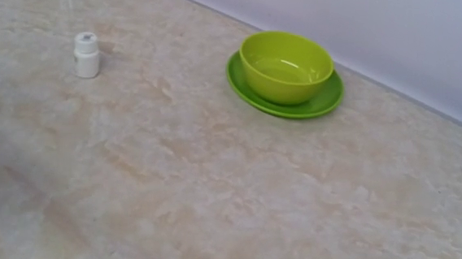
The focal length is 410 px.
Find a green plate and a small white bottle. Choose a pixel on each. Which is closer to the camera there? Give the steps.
Green plate: pixel (328, 98), depth ≈ 50.9 cm
Small white bottle: pixel (85, 41), depth ≈ 45.5 cm
Comparison: 45.5 < 50.9
Closer to the camera: small white bottle
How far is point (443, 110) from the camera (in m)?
0.575
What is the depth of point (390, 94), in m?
0.561
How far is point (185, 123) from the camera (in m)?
0.452
